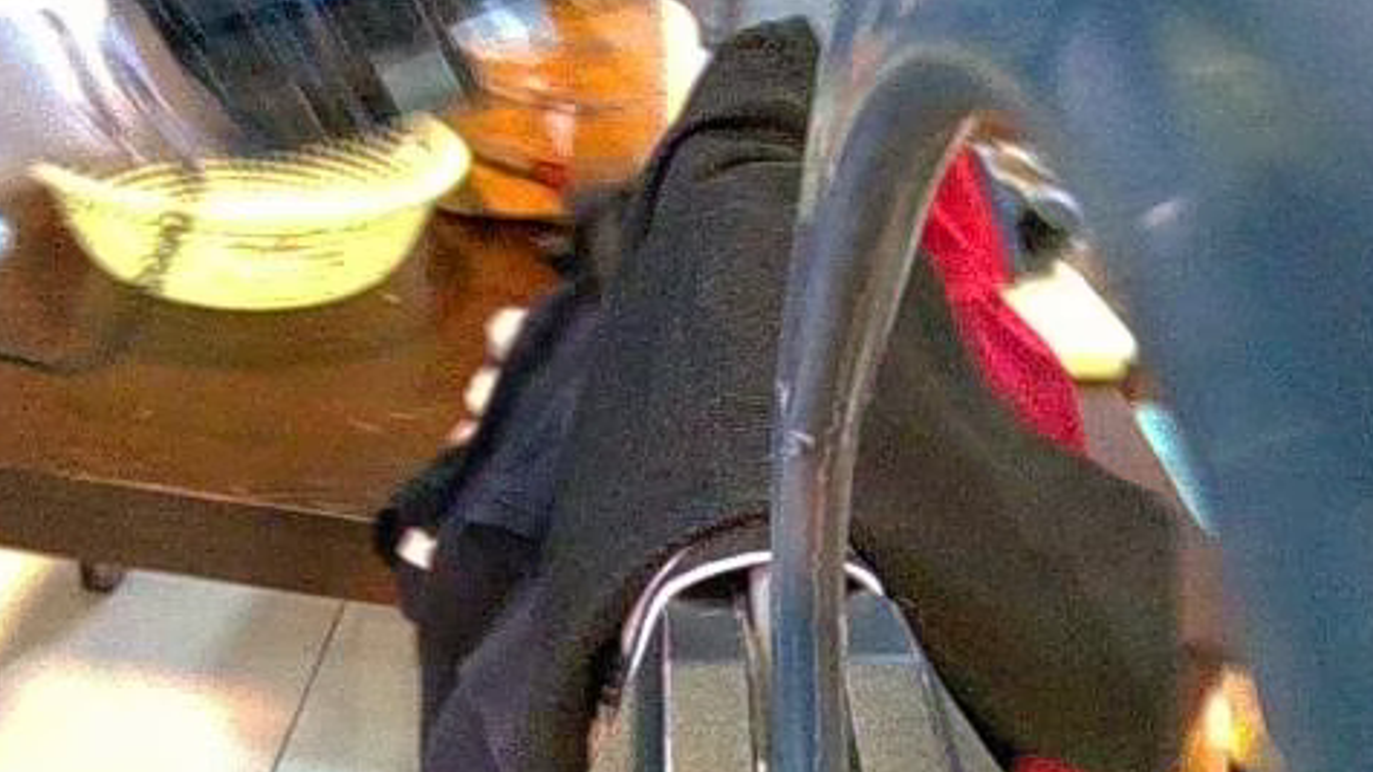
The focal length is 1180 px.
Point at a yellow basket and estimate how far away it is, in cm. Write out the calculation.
Position in the image: (267, 218)
Opposite edges: (84, 251), (439, 203)
Span in the image = √((439 − 84)² + (251 − 203)²) = 358 px
Physical span ≈ 23.8 cm
Distance from the camera = focal length × physical span ÷ span in the image = 1180 × 23.8 ÷ 358 = 78.4 cm
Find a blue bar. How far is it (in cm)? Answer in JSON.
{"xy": [816, 464], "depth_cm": 6.8}
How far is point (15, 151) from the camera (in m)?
0.27
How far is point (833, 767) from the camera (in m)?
0.07
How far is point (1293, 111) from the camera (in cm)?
4.0
